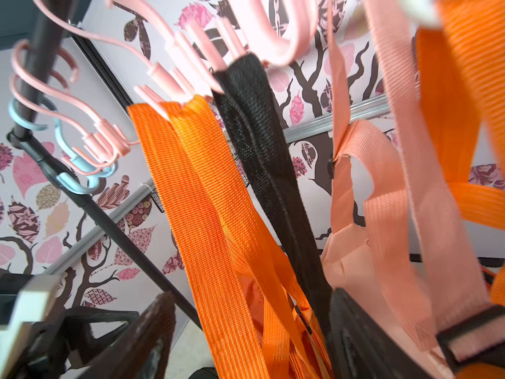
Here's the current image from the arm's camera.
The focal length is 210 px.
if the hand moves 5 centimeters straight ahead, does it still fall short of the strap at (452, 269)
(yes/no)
no

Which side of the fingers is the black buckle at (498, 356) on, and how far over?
13.5 centimeters right

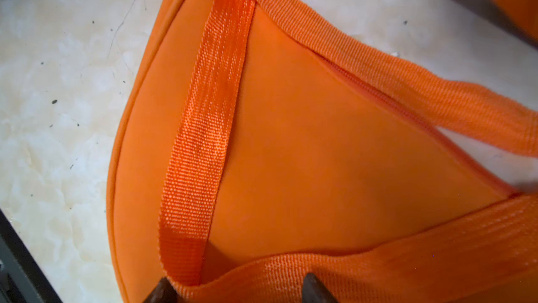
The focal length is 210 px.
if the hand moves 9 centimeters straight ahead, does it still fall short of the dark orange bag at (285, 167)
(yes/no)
no

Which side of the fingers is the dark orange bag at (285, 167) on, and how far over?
2.4 centimeters right

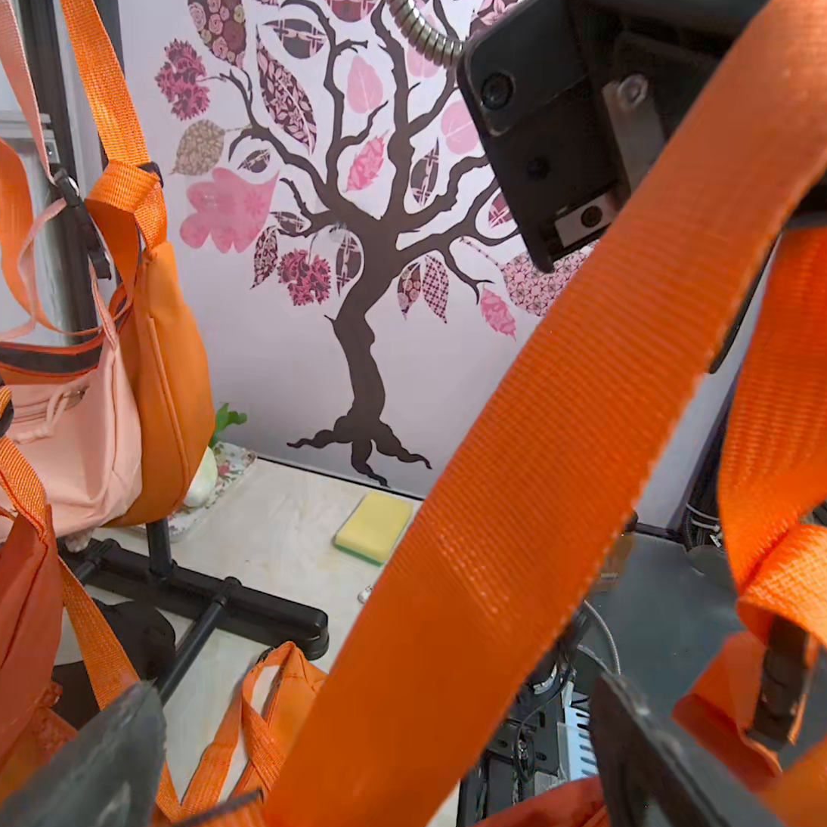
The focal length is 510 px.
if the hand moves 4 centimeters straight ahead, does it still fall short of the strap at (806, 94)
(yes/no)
no

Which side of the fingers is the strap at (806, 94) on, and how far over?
5.9 centimeters right

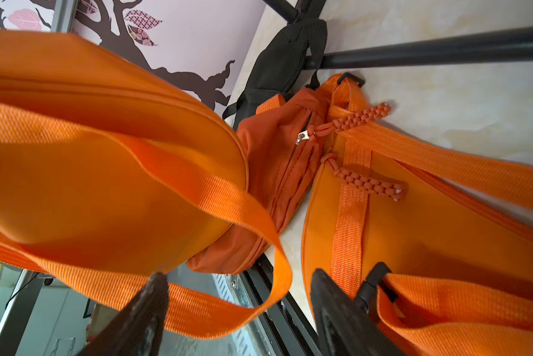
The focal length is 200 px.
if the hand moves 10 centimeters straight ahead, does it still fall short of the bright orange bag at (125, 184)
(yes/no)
no

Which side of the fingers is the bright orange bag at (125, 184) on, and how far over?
7.9 centimeters left

